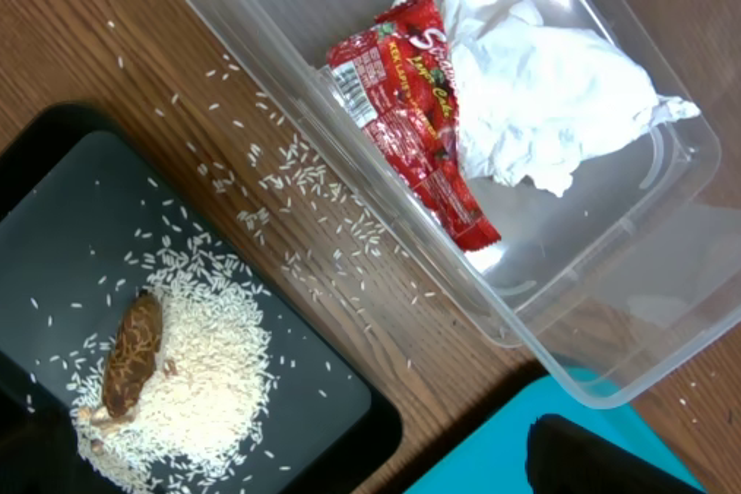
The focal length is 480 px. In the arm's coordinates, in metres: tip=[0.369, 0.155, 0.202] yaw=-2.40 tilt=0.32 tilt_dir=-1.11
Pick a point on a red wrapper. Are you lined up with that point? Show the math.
Red wrapper: pixel (392, 66)
Going straight down, the gripper lands at: (273, 269)
Error right in the image ~ 0.060 m
Error up in the image ~ 0.113 m
Image right, in the arm's axes = (cos(yaw), sin(yaw)) = (cos(-2.40), sin(-2.40)) = (-0.737, -0.675)
Image up, in the arm's axes = (-sin(yaw), cos(yaw)) = (0.675, -0.737)
Move = error right * image right + error up * image up = 0.060 * (-0.737, -0.675) + 0.113 * (0.675, -0.737) = (0.032, -0.124) m
Target = tip + move = (0.369, 0.155) + (0.032, -0.124) = (0.401, 0.031) m
Distance to move = sqrt(0.032**2 + (-0.124)**2) = 0.128 m
Lined up (within 0.02 m)? 0.128 >= 0.02, so no
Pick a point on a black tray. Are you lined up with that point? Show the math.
Black tray: pixel (84, 192)
Going straight down, the gripper lands at: (273, 269)
Error right in the image ~ -0.112 m
Error up in the image ~ 0.047 m
Image right, in the arm's axes = (cos(yaw), sin(yaw)) = (cos(-2.40), sin(-2.40)) = (-0.737, -0.675)
Image up, in the arm's axes = (-sin(yaw), cos(yaw)) = (0.675, -0.737)
Move = error right * image right + error up * image up = -0.112 * (-0.737, -0.675) + 0.047 * (0.675, -0.737) = (0.114, 0.041) m
Target = tip + move = (0.369, 0.155) + (0.114, 0.041) = (0.483, 0.196) m
Distance to move = sqrt(0.114**2 + 0.041**2) = 0.121 m
Lined up (within 0.02 m)? 0.121 >= 0.02, so no
